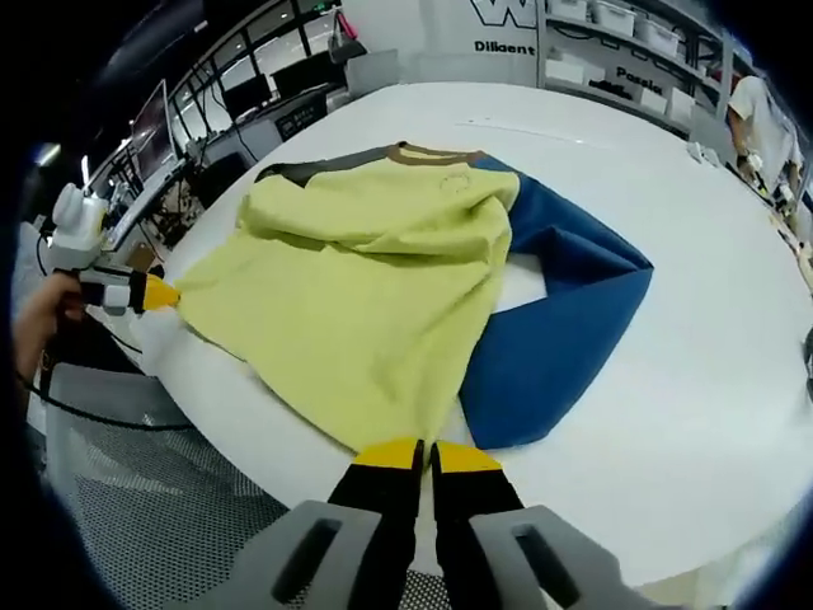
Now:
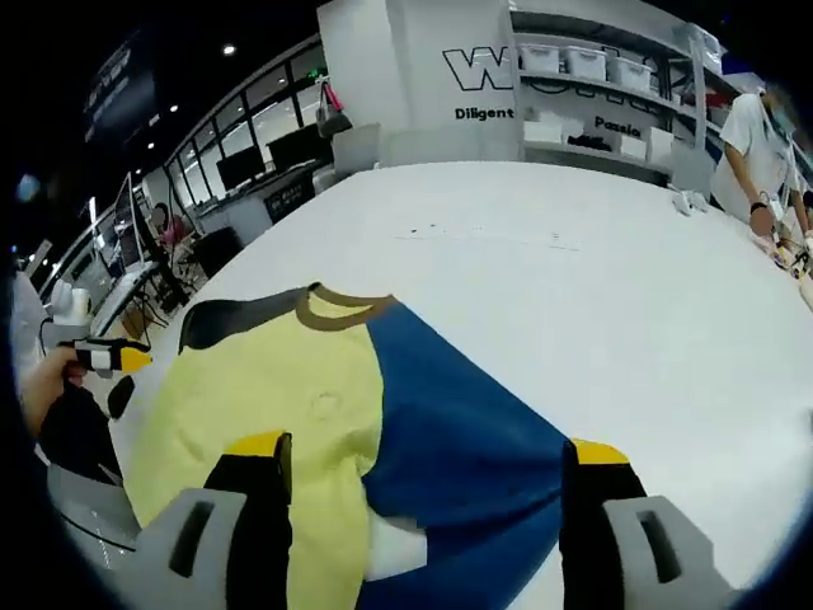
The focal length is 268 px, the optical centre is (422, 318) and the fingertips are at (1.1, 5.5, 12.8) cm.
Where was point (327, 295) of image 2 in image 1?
[416, 149]
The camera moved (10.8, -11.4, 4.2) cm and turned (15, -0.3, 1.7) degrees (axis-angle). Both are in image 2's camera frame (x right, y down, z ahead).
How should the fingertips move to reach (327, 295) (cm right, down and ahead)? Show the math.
Match in image 1: (416, 149)
Lens distortion: large, but it mostly cancels out here
Corrected for the turn = (416, 149) rotated by (-15, 0.3, -1.7) degrees = (415, 235)
Parallax in x = 415 - 327 = 88 px
Pixels from centre = 415 - 422 = -7 px
Depth = (focal length * move right - pixels from centre * move ahead) / parallax = (268 * 10.8 - (-7) * 4.2) / 88 = (2894.4 - (-29.4)) / 88 = 2923.8 / 88 = 33.2 cm
Right of the camera: about -12.4 cm
Down from the camera: about -3.0 cm
Offset = (right, down, depth) - fingertips = (-12.4, -3.0, 33.2) - (1.1, 5.5, 12.8) = (-13.5, -8.5, 20.4) cm
Between the fingers? no
